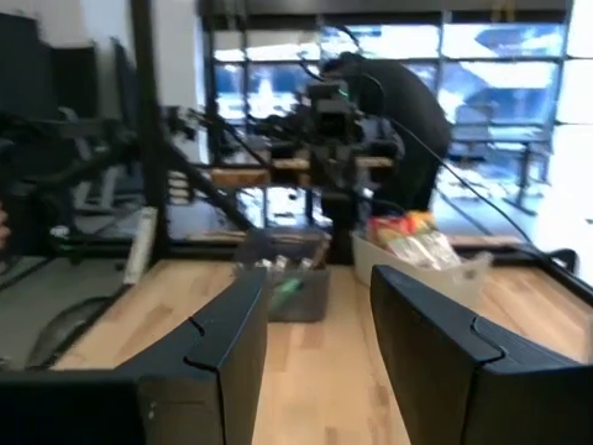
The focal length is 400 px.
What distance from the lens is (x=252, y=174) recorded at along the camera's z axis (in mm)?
1784

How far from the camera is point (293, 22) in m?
3.916

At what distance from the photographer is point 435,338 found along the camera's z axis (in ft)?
0.254

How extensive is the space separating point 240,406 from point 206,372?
0.019 m

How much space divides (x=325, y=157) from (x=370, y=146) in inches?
3.25

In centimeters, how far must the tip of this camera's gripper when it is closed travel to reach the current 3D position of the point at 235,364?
4.8

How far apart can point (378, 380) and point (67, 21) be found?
3820 mm

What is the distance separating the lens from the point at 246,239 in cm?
70.5

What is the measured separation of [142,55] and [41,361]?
1.642ft

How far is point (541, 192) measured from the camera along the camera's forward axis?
4.353m

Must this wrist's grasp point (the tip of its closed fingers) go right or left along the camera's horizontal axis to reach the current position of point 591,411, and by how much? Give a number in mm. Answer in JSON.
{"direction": "right", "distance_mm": 23}

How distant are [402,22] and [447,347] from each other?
4633 millimetres

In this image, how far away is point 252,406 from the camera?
0.272ft

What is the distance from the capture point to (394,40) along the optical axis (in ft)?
13.586

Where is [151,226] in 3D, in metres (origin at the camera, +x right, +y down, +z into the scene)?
(-0.272, 0.008, 0.747)

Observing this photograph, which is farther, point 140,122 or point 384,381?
point 140,122

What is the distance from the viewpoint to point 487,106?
4207 mm

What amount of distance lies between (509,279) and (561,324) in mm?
147

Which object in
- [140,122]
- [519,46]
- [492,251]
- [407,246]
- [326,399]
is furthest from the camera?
[519,46]

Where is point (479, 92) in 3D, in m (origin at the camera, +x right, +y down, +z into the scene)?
(1.906, -1.353, 4.167)

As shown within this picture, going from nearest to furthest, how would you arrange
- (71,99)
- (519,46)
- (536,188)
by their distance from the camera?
1. (71,99)
2. (519,46)
3. (536,188)

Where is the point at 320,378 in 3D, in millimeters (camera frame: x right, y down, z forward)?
(27, 175, 449)

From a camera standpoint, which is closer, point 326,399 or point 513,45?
point 326,399

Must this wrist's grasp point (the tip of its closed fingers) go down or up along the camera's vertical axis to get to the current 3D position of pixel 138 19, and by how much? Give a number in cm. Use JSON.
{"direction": "up", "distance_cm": 35.9}

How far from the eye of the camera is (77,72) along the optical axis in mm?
3062

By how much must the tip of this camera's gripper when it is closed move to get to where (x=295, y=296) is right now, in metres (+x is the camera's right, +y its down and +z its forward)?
(-0.009, 0.084, 0.449)

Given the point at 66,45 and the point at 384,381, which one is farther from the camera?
the point at 66,45
